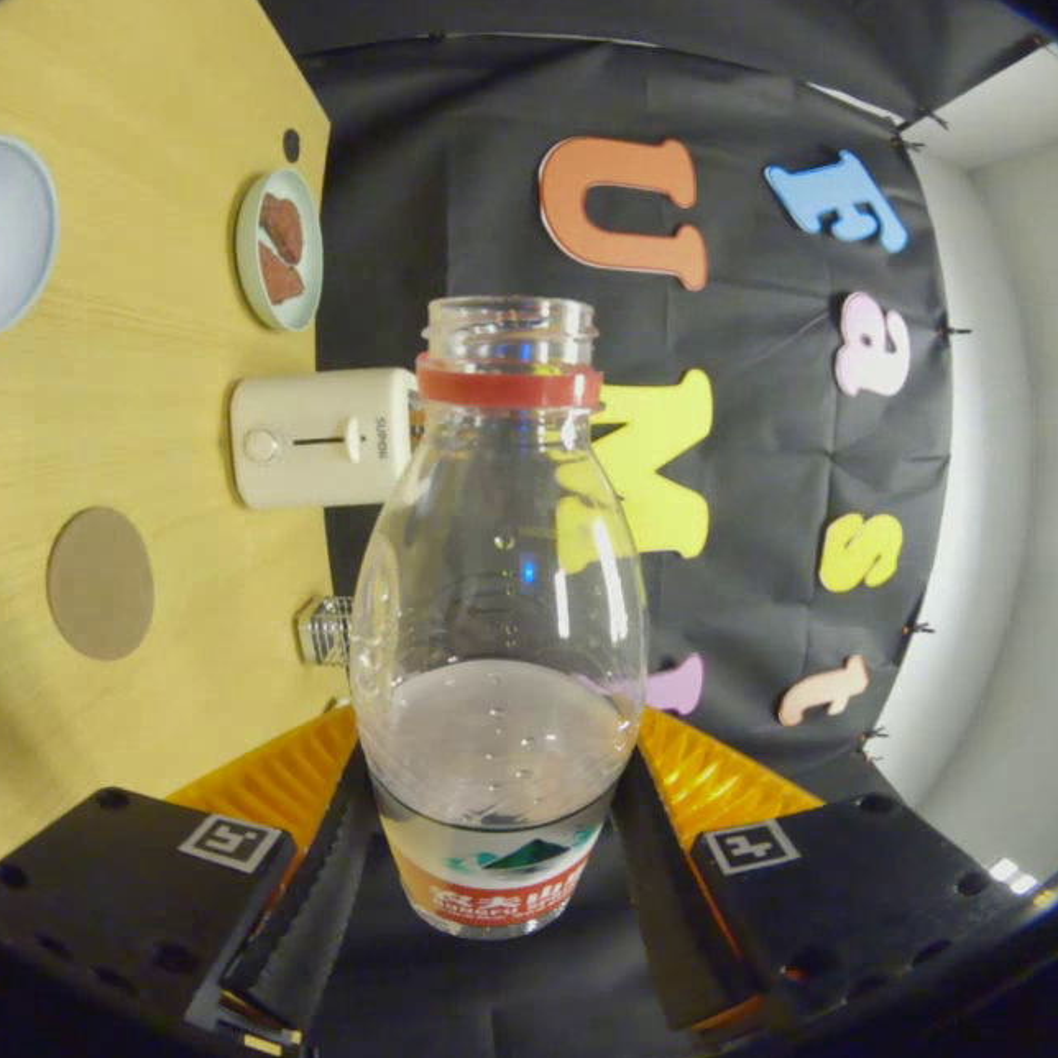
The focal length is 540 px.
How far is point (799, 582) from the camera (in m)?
1.00
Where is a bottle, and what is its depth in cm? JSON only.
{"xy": [500, 618], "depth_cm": 8.8}
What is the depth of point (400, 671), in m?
0.09
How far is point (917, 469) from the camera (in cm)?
101.1
